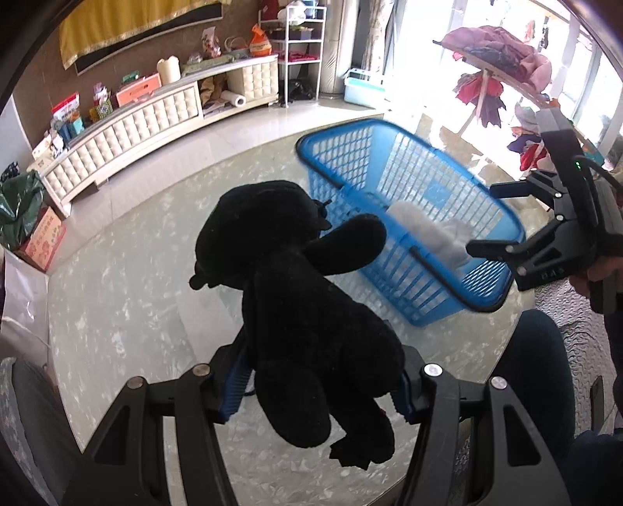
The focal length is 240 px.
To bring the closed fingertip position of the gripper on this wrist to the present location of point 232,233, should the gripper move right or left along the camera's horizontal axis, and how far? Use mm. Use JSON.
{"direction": "left", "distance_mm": 34}

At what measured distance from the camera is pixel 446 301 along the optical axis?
7.57 inches

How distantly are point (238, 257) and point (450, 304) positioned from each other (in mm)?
189

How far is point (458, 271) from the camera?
0.256 m

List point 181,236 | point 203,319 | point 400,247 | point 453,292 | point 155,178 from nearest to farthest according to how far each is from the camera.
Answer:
point 453,292 < point 400,247 < point 203,319 < point 181,236 < point 155,178

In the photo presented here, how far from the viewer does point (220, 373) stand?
0.244 ft

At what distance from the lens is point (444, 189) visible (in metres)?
0.291

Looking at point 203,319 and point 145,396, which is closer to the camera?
point 145,396

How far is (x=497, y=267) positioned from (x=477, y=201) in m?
0.107

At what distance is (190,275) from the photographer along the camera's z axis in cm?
29.4

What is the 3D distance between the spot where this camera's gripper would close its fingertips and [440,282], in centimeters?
10.5

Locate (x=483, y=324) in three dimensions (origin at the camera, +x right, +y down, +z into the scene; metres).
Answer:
(0.243, 0.091, 0.274)

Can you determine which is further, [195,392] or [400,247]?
[400,247]

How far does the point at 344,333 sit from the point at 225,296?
0.236 m

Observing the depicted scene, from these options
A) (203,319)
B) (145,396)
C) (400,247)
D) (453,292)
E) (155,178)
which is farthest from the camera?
(155,178)

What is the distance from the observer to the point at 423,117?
0.622 m

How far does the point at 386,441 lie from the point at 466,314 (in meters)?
0.274

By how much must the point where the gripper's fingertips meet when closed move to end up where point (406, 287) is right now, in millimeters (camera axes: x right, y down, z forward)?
(95, -8, 104)

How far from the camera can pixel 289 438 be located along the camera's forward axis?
0.066 metres

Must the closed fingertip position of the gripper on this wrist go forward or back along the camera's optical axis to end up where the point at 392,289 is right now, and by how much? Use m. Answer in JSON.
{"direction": "forward", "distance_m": 0.130}

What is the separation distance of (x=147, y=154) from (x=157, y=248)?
1.331 meters

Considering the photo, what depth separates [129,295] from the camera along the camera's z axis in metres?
0.267

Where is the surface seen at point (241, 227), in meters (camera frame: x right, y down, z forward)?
(-0.030, -0.014, 0.094)

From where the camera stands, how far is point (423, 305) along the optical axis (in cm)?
22.7

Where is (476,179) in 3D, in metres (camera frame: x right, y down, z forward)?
(0.207, -0.107, 0.243)

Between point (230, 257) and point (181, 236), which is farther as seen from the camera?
point (181, 236)

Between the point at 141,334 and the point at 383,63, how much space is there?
7.413 feet
